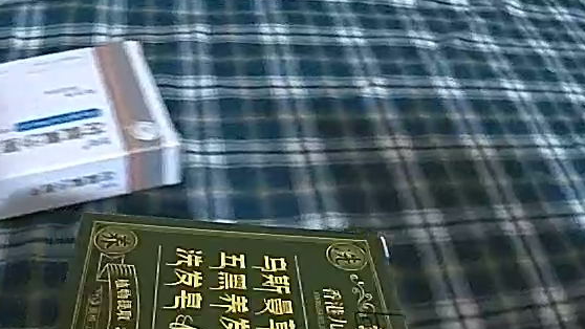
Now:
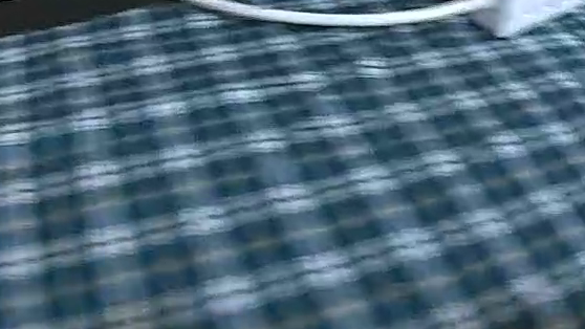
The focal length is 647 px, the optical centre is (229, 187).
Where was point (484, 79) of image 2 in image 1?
out of view
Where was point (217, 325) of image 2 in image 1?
[383, 168]
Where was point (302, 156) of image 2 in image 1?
[453, 58]
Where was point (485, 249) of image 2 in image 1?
out of view
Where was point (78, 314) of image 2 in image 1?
[254, 138]
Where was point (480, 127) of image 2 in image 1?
out of view
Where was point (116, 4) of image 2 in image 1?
out of view
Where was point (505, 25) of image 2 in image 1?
out of view
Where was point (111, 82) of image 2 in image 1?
out of view
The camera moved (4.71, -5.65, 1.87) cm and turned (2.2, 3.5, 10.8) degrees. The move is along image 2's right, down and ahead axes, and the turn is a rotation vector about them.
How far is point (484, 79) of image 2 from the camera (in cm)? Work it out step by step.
In image 1: out of view, so can't triangulate
Depth ≈ 34.0 cm
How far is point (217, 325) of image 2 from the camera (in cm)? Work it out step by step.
In image 1: (383, 168)
Lens distortion: small
Without the rotation = (383, 168) rotated by (-2.2, -3.5, -10.8) degrees = (338, 168)
Parallax in y = 168 - 325 = -157 px
Pixels from centre = 168 - 187 = -19 px
Depth = (focal length · move down - pixels from centre · move ahead) / parallax = (647 · (-5.65) - (-19) · 1.87) / (-157) = (-3655.55 - (-35.53)) / (-157) = -3620.02 / (-157) = 23.1 cm
